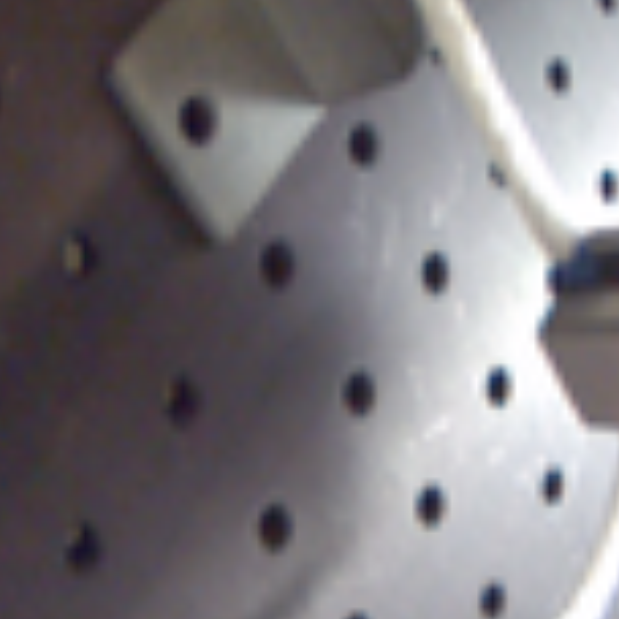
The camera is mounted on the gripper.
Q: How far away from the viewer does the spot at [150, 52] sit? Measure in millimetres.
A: Around 135 mm.
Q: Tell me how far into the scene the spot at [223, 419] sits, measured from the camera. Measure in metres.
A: About 0.147 m.
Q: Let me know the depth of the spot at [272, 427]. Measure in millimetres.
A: Looks like 151 mm.
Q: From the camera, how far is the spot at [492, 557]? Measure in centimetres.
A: Roughly 17.8 cm.
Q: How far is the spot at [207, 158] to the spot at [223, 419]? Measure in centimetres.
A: About 3.3 cm.
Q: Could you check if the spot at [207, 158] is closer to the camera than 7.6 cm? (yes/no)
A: no
